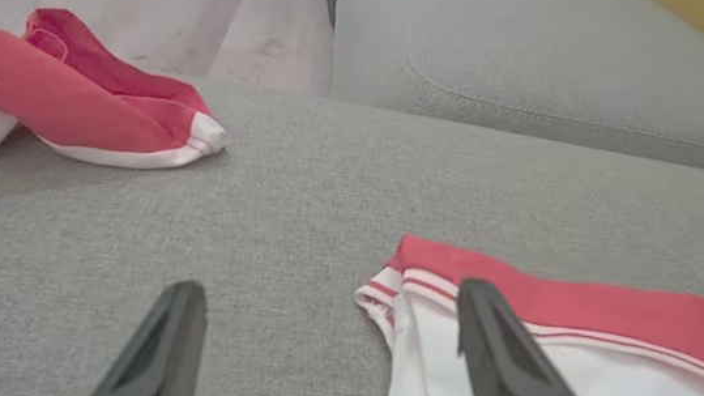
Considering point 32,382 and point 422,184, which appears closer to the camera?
point 32,382

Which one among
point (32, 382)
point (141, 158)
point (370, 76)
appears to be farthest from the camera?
point (370, 76)

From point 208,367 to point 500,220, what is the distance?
0.173 metres

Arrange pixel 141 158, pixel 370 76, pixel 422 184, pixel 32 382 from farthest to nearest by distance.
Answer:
pixel 370 76, pixel 422 184, pixel 141 158, pixel 32 382

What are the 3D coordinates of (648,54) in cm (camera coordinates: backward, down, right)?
(-76.4, -16.6, 34.4)

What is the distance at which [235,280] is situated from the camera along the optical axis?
0.794ft

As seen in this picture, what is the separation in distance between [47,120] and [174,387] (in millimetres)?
221

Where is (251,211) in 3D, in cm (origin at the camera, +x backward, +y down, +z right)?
(-28.2, 0.6, -4.5)

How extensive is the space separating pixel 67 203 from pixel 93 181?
20mm

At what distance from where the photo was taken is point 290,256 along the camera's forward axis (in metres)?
0.260

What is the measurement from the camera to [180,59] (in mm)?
1402

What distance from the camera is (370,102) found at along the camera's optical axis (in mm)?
721

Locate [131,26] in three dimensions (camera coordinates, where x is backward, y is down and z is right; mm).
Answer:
(-1516, -403, -521)

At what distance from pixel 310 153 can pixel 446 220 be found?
0.083m

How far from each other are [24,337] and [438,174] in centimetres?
22.6

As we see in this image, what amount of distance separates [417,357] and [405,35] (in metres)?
0.574

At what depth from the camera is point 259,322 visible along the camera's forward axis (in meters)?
0.225

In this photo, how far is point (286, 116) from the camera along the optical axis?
0.388 metres

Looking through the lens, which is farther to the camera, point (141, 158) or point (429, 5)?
point (429, 5)

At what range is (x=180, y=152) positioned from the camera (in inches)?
11.92

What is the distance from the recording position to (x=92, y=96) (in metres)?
0.276

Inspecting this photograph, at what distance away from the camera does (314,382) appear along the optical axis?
20.8 cm
